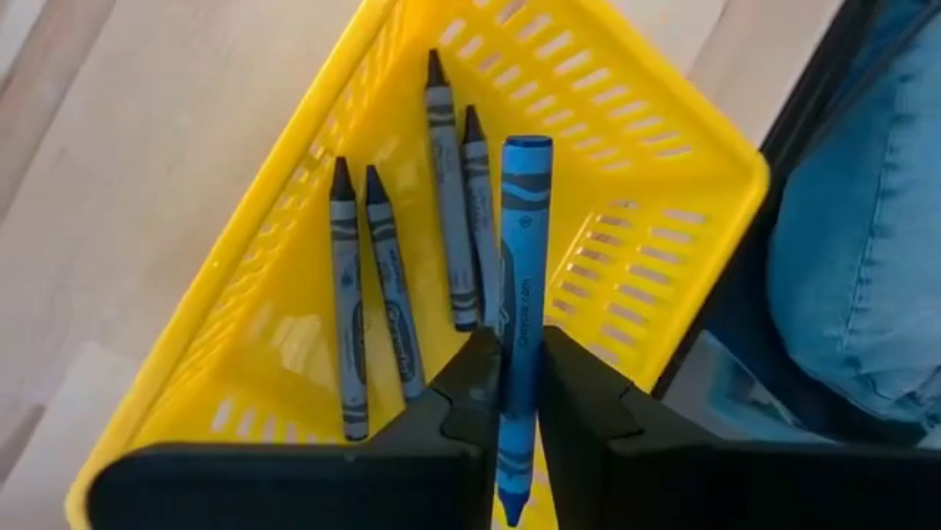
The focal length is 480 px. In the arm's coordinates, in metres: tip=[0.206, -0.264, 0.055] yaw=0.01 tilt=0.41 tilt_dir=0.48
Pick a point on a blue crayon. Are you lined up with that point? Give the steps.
Blue crayon: at (524, 265)
Going straight down, the gripper lands at: (439, 295)
Gap right in the image ≈ -0.007 m (as if seen from straight overhead; perspective puts the point's pixel right of the landing spot)
Gap up in the image ≈ 0.023 m
Image right, in the arm's axes = (cos(yaw), sin(yaw)) = (cos(0.01), sin(0.01)) = (1.000, 0.010)
Image up, in the arm's axes = (-sin(yaw), cos(yaw)) = (-0.010, 1.000)
Move = gap right × image right + gap up × image up = -0.007 × (1.000, 0.010) + 0.023 × (-0.010, 1.000) = (-0.007, 0.023) m
New position = tip + move = (0.206, -0.264) + (-0.007, 0.023) = (0.199, -0.241) m
Length of the move = √((-0.007)² + 0.023²) = 0.024 m
Lined up (within 0.02 m)? 0.024 ≥ 0.02, so no
